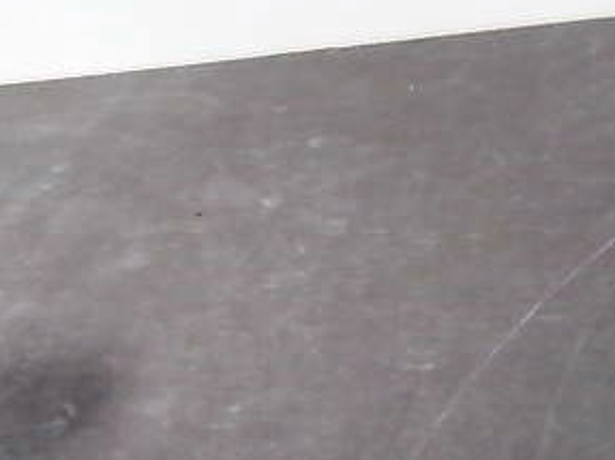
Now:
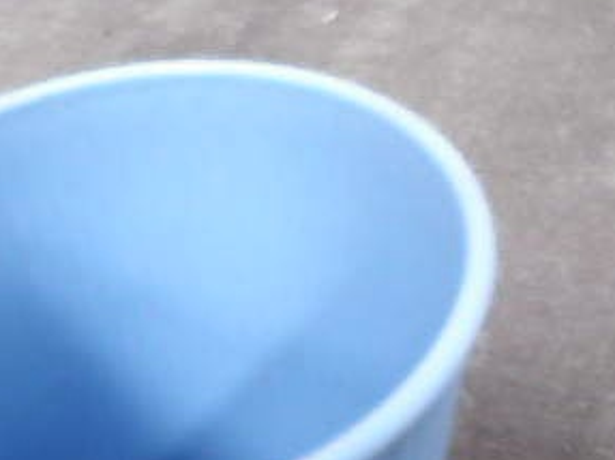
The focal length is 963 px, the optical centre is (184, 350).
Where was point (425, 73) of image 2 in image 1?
[36, 230]
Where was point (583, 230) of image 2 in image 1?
[109, 289]
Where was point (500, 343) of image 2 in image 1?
[59, 341]
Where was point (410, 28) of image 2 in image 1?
[30, 209]
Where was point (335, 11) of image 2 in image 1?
out of view
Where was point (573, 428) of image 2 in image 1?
[88, 369]
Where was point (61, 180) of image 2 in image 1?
out of view
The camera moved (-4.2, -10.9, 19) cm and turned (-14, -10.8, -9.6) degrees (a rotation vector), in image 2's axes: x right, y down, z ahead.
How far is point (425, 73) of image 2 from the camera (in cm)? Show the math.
Same point in image 1: (36, 230)
Lens distortion: small
Corrected for the turn = (36, 230) rotated by (14, 10.8, 9.6) degrees = (259, -28)
Shift in x = 259 - 425 = -166 px
Pixels from centre = 259 - 184 = 75 px
Depth = (focal length · move right - pixels from centre · move ahead) / shift = (963 · (-4.2) - 75 · 19) / (-166) = (-4044.6 - 1425) / (-166) = -5469.6 / (-166) = 32.9 cm
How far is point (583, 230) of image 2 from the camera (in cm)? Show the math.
Same point in image 1: (109, 289)
Lens distortion: small
Corrected for the turn = (109, 289) rotated by (14, 10.8, 9.6) degrees = (324, 47)
Shift in x = 324 - 583 = -259 px
Pixels from centre = 324 - 184 = 140 px
Depth = (focal length · move right - pixels from centre · move ahead) / shift = (963 · (-4.2) - 140 · 19) / (-259) = (-4044.6 - 2660) / (-259) = -6704.6 / (-259) = 25.9 cm
